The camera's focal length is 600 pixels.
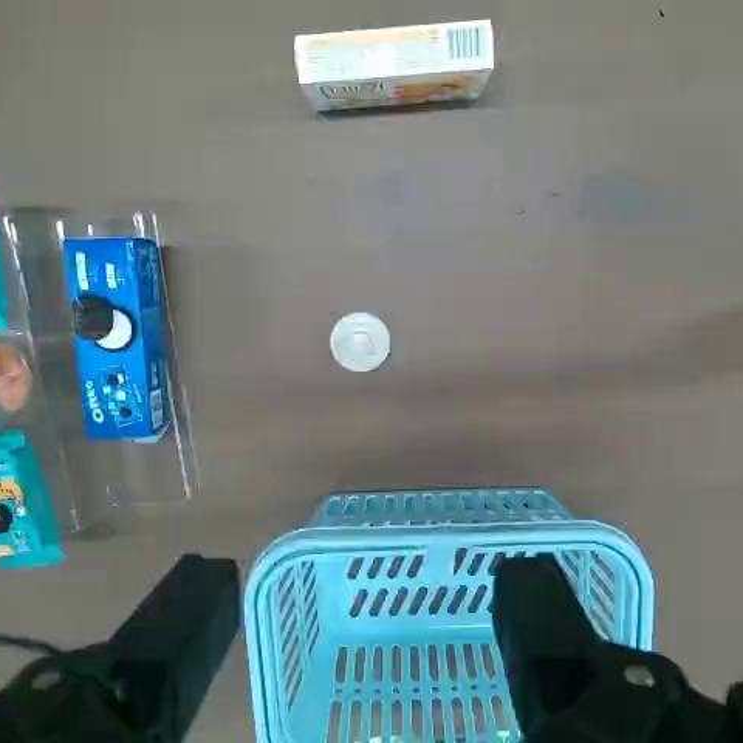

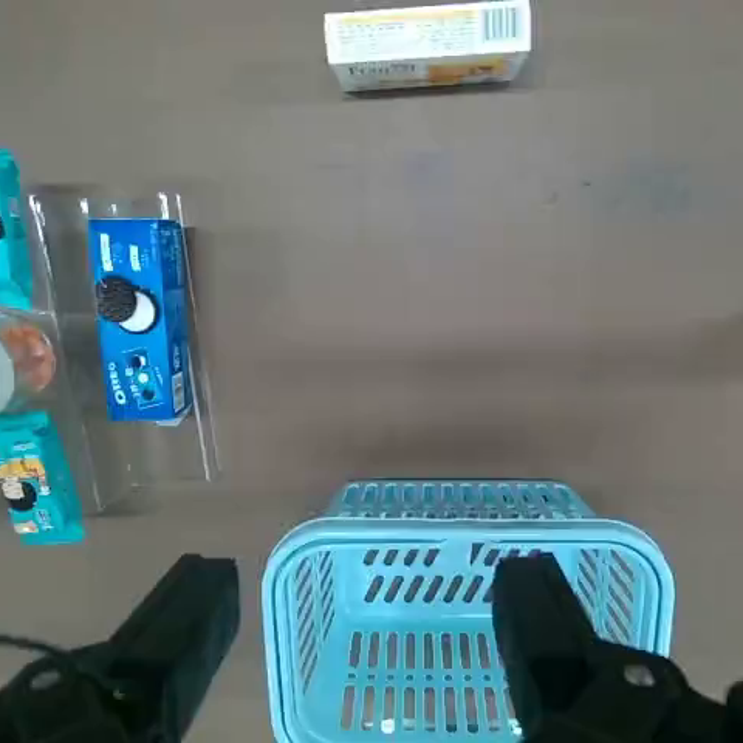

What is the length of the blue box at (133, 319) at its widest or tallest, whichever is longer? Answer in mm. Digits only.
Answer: 174
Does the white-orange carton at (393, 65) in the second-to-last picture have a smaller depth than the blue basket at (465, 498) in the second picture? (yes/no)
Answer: yes
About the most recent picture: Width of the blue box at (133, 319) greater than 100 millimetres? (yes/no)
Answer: no
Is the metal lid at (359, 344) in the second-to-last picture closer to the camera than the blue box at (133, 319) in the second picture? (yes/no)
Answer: no
